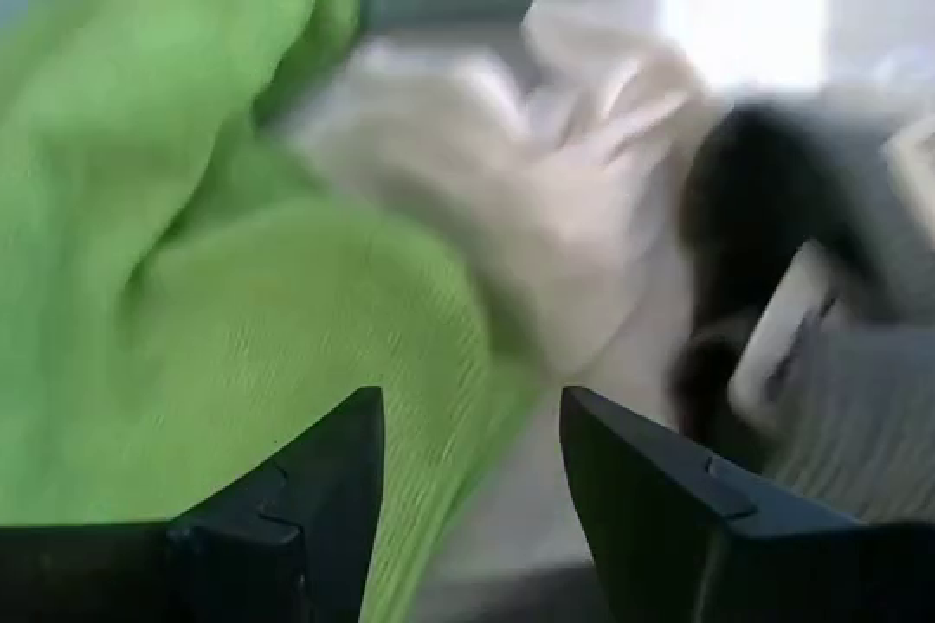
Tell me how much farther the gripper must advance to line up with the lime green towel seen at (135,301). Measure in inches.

2.2

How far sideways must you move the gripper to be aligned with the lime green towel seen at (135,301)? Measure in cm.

left by 9.5

